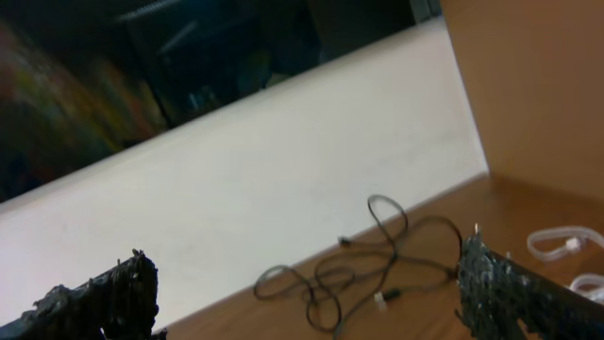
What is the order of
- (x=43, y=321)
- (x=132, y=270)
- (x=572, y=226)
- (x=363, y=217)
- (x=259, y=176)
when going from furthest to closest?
(x=363, y=217) → (x=259, y=176) → (x=572, y=226) → (x=132, y=270) → (x=43, y=321)

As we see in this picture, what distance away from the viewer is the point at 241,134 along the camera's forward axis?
63.1 centimetres

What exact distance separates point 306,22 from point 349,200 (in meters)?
0.44

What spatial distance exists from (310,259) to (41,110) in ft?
2.26

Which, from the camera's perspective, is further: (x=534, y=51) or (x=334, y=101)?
(x=334, y=101)

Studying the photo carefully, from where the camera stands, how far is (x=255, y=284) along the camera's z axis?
2.242 ft

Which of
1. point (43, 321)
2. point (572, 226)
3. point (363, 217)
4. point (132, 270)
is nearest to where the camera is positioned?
point (43, 321)

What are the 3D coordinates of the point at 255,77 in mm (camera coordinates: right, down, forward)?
(-106, -219, 740)

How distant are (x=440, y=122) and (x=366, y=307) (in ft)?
1.48

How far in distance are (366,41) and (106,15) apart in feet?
2.00

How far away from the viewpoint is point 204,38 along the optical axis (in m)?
0.71

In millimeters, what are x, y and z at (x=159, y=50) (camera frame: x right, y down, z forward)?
(-325, -274, 705)

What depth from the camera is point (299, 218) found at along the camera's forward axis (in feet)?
2.24

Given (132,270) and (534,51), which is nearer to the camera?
(132,270)

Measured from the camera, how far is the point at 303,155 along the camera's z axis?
660 millimetres

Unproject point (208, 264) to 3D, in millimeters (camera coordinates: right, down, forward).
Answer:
(-196, 207, 659)

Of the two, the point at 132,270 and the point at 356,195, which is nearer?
the point at 132,270

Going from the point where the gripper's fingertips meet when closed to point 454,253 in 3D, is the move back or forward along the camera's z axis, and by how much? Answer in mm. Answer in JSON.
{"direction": "forward", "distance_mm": 435}

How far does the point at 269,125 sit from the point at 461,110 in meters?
0.45

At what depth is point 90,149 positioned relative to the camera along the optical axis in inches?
27.63

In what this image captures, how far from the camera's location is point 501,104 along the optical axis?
61.1cm

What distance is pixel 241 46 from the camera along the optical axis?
0.73 m

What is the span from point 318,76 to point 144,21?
423mm

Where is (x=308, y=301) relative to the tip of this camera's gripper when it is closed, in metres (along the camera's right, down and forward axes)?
(0.017, 0.210, 0.468)

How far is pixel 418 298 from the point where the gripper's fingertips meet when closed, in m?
0.45

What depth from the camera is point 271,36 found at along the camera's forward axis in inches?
28.78

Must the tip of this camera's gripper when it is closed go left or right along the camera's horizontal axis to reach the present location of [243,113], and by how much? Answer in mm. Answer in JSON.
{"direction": "left", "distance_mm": 114}
